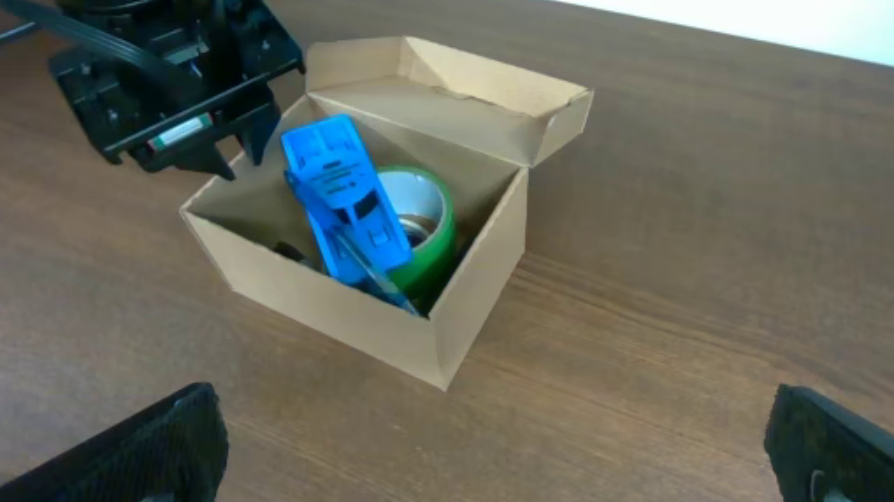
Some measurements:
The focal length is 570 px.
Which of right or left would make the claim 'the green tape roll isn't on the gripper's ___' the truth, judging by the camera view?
right
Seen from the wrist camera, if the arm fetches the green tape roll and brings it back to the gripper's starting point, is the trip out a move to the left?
yes
